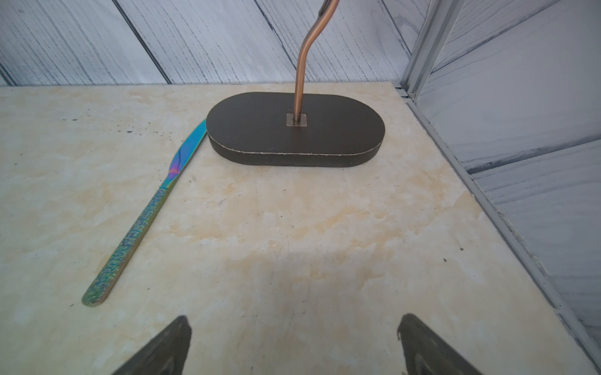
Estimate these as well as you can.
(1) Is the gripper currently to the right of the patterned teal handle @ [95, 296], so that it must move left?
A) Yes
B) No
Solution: A
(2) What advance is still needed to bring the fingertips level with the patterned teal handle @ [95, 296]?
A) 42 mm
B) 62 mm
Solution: A
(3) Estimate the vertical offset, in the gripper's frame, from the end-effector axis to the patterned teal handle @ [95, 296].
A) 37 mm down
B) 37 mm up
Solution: A
